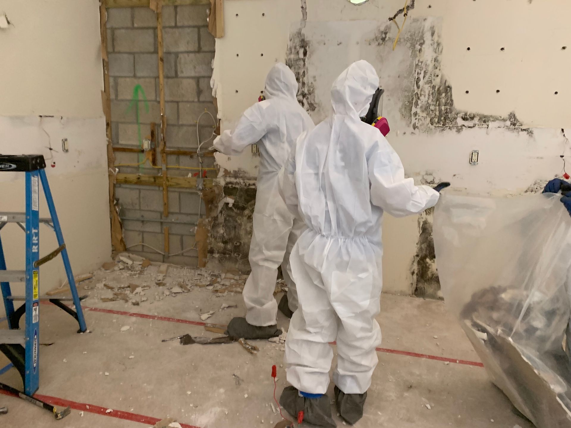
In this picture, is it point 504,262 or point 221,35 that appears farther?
point 221,35

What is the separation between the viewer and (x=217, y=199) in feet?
10.5

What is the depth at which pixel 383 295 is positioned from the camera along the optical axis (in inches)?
117

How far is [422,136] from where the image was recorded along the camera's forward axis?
2.75 meters

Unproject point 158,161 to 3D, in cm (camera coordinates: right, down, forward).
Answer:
(-109, -45, 331)

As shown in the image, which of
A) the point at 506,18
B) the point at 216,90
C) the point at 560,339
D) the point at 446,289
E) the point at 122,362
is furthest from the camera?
the point at 216,90

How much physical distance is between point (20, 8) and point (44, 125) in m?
0.72

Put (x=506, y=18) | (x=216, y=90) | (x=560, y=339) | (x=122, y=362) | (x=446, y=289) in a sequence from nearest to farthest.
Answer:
1. (x=560, y=339)
2. (x=446, y=289)
3. (x=122, y=362)
4. (x=506, y=18)
5. (x=216, y=90)

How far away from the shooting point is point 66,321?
8.07 feet

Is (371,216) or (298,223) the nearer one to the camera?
(371,216)

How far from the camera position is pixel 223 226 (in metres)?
3.23

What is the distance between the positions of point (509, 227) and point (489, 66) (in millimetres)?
1474

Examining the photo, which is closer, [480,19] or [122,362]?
[122,362]

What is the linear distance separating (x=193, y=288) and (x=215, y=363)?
1.02 meters

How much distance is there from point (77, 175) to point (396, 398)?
272cm

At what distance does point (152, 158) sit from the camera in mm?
3275

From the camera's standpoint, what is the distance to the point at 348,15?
8.86 feet

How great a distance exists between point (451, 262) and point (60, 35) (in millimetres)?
2974

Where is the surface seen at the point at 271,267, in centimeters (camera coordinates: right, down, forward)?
(-8, 32, 227)

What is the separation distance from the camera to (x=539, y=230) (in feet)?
5.03

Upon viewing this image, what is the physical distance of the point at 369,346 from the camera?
1.65 metres

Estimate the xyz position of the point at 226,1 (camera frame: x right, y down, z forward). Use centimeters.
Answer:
(-44, -158, 287)

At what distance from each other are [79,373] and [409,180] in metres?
1.87
